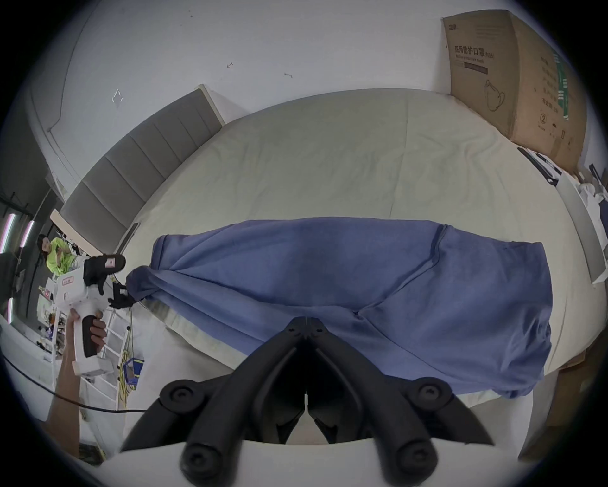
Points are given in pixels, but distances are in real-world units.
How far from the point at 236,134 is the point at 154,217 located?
0.498m

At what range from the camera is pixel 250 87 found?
0.835m

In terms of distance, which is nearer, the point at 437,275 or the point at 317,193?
the point at 437,275

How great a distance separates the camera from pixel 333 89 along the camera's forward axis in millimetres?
776

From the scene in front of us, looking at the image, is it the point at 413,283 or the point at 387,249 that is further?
the point at 387,249

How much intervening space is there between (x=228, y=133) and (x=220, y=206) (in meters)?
0.680

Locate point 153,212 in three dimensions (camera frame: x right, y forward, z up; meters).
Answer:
(-0.551, 0.506, 0.114)

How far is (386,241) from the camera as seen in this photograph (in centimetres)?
17.2

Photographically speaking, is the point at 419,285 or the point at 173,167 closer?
the point at 419,285

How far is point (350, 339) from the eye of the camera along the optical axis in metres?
0.132

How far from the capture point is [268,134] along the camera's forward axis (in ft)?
1.744

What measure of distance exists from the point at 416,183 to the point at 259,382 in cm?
30.2

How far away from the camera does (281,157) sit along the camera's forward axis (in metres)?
0.391

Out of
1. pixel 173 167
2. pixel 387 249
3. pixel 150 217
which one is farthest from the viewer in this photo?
pixel 173 167

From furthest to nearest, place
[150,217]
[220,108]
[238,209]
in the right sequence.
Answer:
[220,108] → [150,217] → [238,209]

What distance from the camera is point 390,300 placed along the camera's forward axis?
0.483 ft

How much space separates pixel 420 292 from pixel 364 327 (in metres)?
0.062

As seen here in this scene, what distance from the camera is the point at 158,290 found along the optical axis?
0.239 meters

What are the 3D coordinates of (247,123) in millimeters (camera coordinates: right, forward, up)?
(-290, 768, 620)

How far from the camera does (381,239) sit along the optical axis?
0.572ft

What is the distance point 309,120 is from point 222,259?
20.89 inches

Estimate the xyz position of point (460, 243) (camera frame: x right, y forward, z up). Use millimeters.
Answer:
(168, 145, 0)

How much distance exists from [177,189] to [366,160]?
2.042ft
